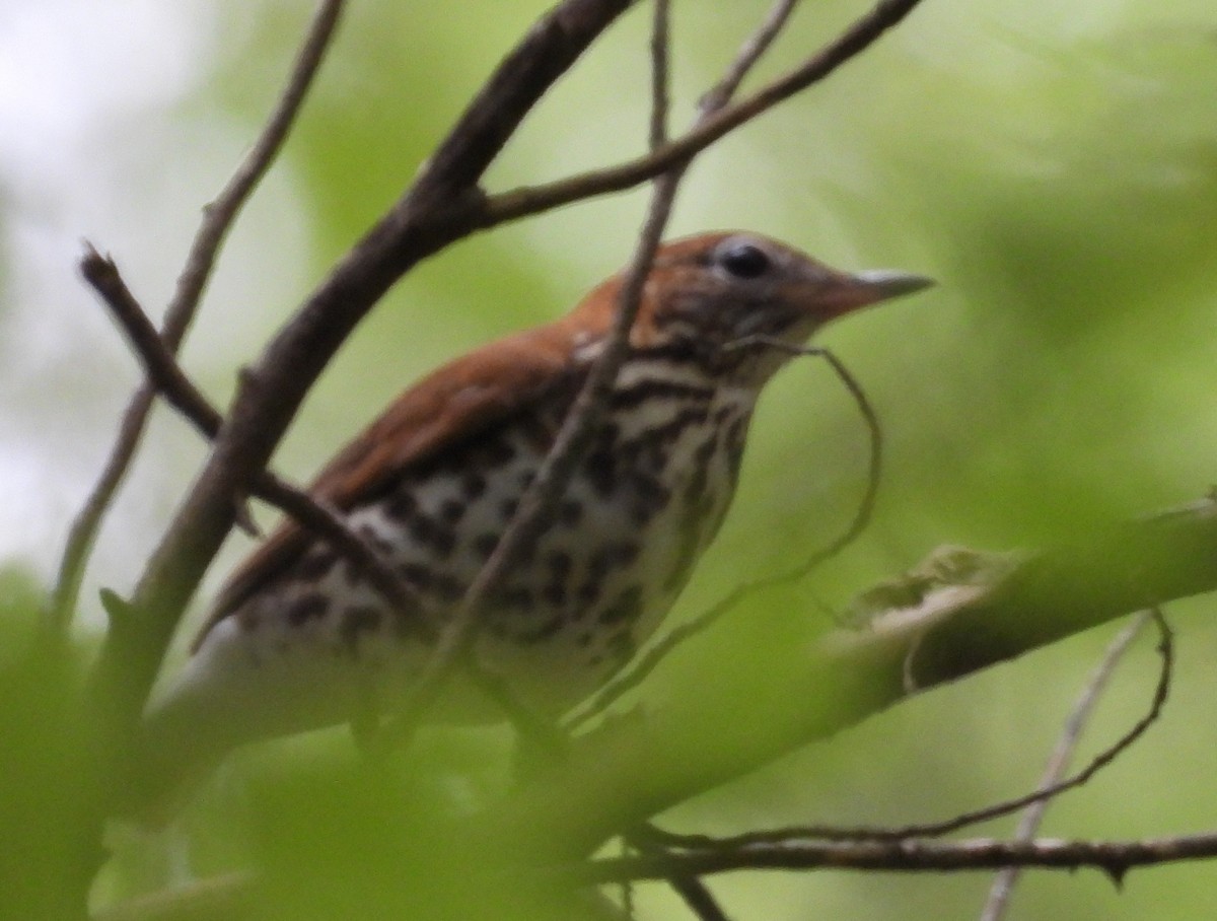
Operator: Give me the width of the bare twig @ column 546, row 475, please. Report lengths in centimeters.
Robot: 0.5 centimeters
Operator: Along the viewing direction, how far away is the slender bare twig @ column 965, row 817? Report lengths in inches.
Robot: 17.2 inches
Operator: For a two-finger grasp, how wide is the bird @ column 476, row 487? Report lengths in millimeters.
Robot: 75 millimeters
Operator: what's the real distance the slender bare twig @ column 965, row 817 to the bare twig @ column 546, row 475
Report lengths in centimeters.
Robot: 9.4 centimeters
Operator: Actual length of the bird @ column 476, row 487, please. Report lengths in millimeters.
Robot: 198 millimeters
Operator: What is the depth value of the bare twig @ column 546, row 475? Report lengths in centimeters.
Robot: 42.8 centimeters
